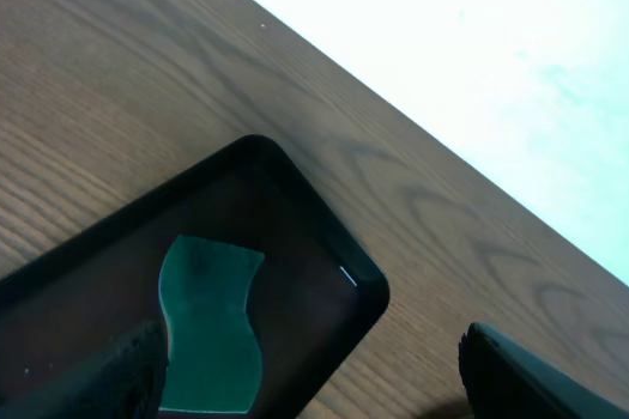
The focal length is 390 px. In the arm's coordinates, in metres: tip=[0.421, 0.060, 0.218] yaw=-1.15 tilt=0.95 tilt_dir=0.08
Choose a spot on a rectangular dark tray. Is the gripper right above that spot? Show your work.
Rectangular dark tray: pixel (49, 315)
Spot straight below the gripper: (186, 363)
Gap right in the image ~ -0.088 m
Gap up in the image ~ 0.028 m
Image right, in the arm's axes = (cos(yaw), sin(yaw)) = (cos(-1.15), sin(-1.15)) = (0.408, -0.913)
Image up, in the arm's axes = (-sin(yaw), cos(yaw)) = (0.913, 0.408)
Move = gap right * image right + gap up * image up = -0.088 * (0.408, -0.913) + 0.028 * (0.913, 0.408) = (-0.010, 0.092) m
Goal = tip + move = (0.421, 0.060) + (-0.010, 0.092) = (0.411, 0.152) m
Distance to move = sqrt((-0.010)**2 + 0.092**2) = 0.093 m
Lined up (within 0.02 m)? 0.093 >= 0.02, so no
